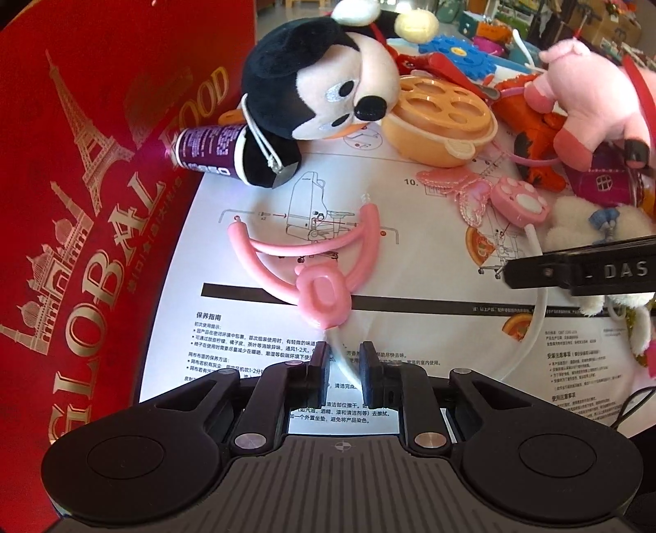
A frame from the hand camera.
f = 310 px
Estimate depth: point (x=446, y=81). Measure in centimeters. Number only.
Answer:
23.4
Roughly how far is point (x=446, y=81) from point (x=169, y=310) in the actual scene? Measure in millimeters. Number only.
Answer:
300
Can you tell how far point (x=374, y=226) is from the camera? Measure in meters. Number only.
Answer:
0.201
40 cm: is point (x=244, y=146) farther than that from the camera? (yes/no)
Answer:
no
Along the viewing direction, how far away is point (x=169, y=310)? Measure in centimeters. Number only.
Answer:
17.1
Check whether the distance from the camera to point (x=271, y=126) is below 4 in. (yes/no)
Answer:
no
